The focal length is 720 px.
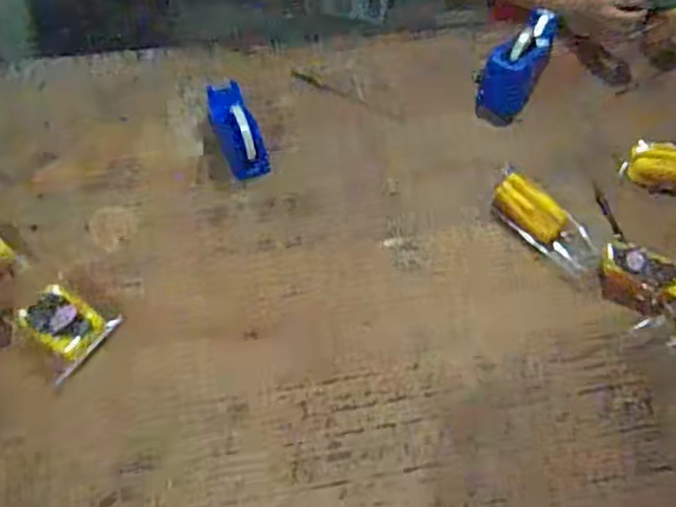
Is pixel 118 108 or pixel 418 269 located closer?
pixel 418 269

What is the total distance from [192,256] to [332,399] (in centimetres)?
33.1

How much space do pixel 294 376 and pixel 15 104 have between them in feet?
2.302

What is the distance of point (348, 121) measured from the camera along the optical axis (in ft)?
4.067

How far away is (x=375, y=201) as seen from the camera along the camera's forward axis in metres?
1.156

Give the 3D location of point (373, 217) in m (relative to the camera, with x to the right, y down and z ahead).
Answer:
(0.058, -0.059, 1.152)

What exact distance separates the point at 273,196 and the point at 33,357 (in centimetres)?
43.4

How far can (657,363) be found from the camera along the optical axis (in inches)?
39.89

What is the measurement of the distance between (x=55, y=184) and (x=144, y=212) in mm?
161

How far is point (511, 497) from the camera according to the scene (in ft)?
3.038

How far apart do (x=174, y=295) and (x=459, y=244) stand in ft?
1.483

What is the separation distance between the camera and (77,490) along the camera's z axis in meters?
0.938

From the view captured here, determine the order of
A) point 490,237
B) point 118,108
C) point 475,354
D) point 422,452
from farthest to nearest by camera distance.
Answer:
point 118,108 → point 490,237 → point 475,354 → point 422,452

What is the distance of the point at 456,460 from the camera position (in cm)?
93.8

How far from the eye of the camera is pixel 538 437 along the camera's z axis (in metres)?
0.975

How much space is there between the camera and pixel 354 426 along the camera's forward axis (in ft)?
3.203

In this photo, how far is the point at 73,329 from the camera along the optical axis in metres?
1.024

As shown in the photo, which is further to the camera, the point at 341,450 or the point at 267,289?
the point at 267,289

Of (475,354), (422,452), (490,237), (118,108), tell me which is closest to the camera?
(422,452)

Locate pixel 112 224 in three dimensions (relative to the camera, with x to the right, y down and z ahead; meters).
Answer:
(-0.359, -0.048, 1.157)

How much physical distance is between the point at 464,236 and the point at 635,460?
40.6 centimetres

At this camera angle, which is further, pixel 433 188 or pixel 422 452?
pixel 433 188

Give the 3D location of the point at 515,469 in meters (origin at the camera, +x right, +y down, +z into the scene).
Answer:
(0.233, 0.281, 0.948)
